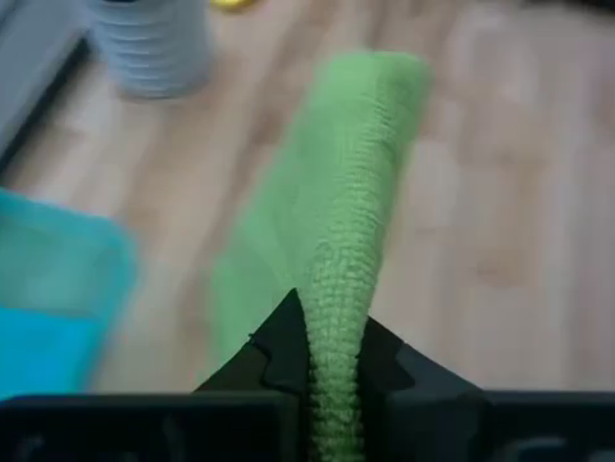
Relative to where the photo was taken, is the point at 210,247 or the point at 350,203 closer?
the point at 350,203

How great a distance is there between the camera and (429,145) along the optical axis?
0.479 meters

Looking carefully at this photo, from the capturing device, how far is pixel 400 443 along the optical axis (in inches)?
2.08

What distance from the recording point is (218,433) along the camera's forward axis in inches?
1.36

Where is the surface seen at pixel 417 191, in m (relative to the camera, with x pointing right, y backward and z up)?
(0.115, -0.453, 0.042)

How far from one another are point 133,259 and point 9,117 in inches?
8.96

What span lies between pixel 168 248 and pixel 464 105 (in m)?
0.377

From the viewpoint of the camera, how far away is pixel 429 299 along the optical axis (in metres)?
0.407

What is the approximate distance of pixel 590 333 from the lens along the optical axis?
1.343 ft

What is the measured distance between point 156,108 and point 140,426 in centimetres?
48.6

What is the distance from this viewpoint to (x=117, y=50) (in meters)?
0.406

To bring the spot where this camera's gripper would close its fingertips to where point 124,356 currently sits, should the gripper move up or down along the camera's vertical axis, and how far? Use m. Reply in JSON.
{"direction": "down", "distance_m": 0.092}

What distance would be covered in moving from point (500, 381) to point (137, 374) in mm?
324

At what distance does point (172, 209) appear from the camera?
0.417m

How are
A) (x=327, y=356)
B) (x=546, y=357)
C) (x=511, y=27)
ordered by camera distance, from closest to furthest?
(x=327, y=356), (x=546, y=357), (x=511, y=27)

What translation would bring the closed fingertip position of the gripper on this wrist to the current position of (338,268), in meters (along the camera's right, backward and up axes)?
(0.005, 0.018, 0.012)

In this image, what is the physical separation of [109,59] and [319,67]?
24.0 cm

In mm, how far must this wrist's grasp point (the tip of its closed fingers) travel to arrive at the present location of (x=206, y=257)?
309

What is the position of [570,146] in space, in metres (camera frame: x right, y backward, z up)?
(0.298, -0.494, 0.095)

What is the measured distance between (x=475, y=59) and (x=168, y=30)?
374 millimetres

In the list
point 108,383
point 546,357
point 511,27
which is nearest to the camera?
point 108,383

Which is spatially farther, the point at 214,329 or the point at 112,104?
the point at 112,104

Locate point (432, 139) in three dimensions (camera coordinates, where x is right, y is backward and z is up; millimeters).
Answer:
(140, -482, 104)

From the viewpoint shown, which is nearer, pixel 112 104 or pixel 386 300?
pixel 386 300

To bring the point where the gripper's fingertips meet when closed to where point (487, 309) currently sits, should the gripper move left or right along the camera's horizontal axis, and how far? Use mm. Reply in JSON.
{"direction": "right", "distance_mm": 170}

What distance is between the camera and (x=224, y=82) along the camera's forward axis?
0.488 m

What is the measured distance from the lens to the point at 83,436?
34mm
